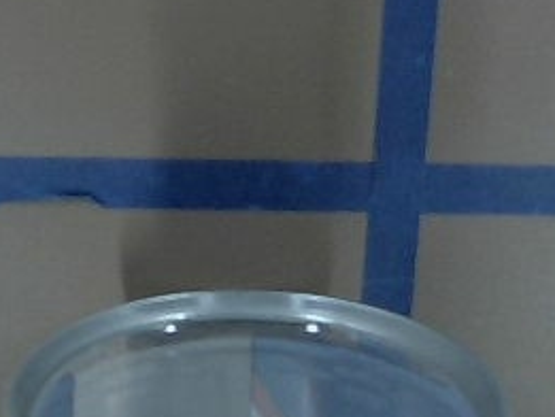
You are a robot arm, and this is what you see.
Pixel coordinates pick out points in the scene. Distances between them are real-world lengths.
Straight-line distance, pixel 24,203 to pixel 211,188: 3 centimetres.
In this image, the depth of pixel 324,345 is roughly 19 centimetres.
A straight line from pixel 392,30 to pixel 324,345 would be 6 centimetres long.
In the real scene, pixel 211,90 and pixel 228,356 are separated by 5 centimetres, point to point.
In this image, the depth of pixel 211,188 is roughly 18 centimetres.
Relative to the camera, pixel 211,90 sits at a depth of 18 centimetres.
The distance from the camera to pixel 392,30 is 18 centimetres.
